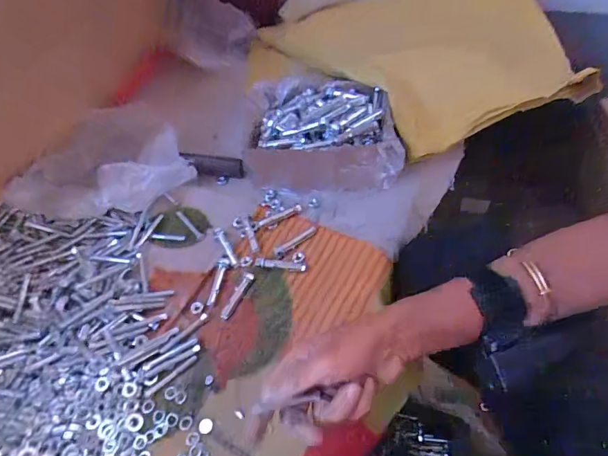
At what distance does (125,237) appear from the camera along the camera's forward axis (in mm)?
486

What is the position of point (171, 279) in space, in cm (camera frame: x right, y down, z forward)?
(-15.4, 6.0, 45.6)

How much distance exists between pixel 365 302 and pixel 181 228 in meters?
0.244

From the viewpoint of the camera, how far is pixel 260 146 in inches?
19.04

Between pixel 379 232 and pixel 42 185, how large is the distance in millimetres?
439

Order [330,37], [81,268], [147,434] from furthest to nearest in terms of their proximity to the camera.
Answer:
[330,37], [81,268], [147,434]

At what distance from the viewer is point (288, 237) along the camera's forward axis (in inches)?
18.67

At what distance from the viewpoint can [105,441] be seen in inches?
13.92

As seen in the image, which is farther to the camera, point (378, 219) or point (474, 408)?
point (474, 408)

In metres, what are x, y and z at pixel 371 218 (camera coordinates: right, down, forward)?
(0.083, -0.012, 0.497)

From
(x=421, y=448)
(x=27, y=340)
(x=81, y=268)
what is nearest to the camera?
(x=27, y=340)

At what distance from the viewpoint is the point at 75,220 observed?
1.608ft

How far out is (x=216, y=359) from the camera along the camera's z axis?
39.2cm

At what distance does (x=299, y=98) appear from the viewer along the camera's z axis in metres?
0.511

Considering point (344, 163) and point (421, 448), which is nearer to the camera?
point (344, 163)

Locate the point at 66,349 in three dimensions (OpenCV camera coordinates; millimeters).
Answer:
(-239, 122, 392)

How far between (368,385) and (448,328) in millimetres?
79

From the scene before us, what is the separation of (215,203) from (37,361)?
0.261 meters

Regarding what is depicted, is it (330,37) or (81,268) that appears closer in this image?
(81,268)

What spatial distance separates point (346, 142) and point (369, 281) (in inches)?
6.29

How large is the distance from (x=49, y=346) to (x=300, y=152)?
13.32 inches

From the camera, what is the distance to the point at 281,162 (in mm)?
486

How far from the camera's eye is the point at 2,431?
1.137 ft
